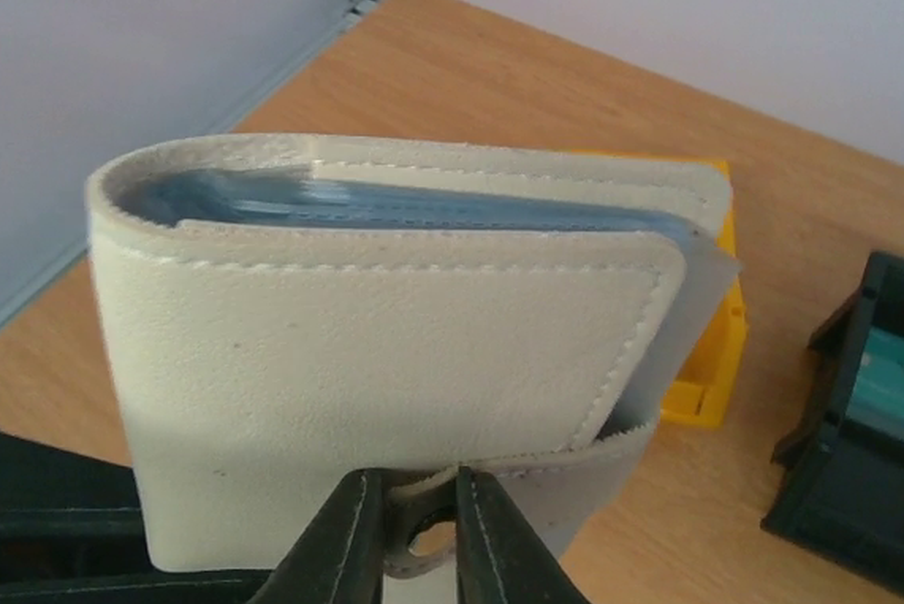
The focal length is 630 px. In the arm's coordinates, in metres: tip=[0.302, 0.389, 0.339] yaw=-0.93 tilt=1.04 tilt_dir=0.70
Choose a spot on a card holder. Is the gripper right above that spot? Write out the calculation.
Card holder: pixel (494, 313)
Spot straight below the gripper: (419, 504)
Gap right in the picture ≈ 0.013 m
Gap up in the picture ≈ 0.013 m
Picture right, in the arm's axes = (cos(yaw), sin(yaw)) = (cos(-0.93), sin(-0.93)) = (0.598, -0.802)
Picture up, in the arm's axes = (-sin(yaw), cos(yaw)) = (0.802, 0.598)
Move = gap right × picture right + gap up × picture up = 0.013 × (0.598, -0.802) + 0.013 × (0.802, 0.598) = (0.018, -0.003) m
Target = tip + move = (0.302, 0.389) + (0.018, -0.003) = (0.320, 0.386) m
Length of the move = √(0.018² + (-0.003)²) = 0.018 m
Lined up (within 0.02 m)? 0.018 < 0.02, so yes
